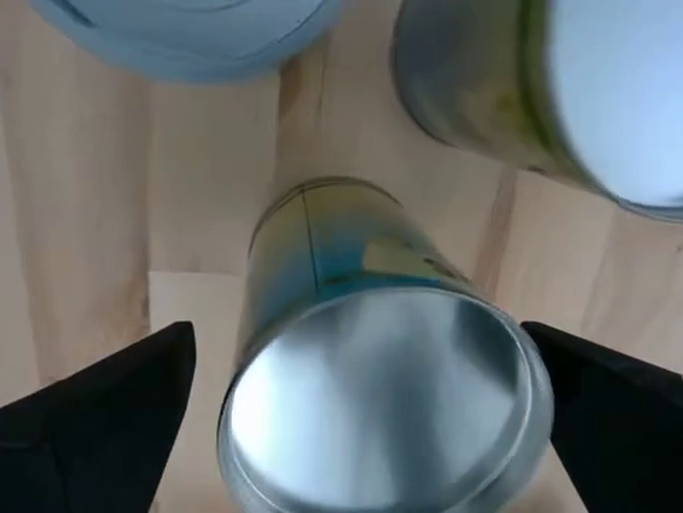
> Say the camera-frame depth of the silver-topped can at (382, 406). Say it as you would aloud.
Four inches
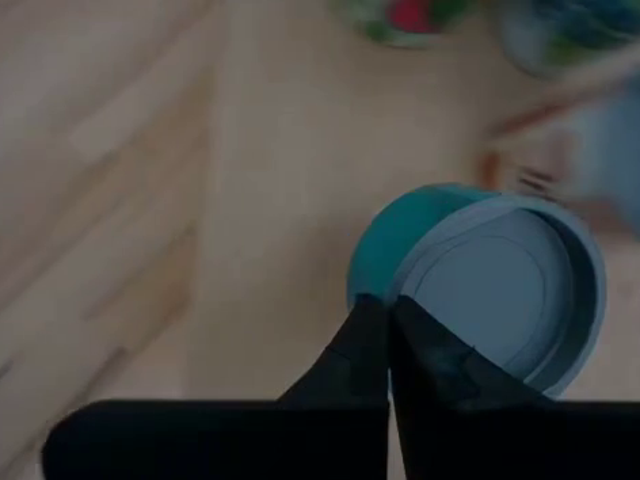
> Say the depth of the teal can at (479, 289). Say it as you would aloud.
Five inches
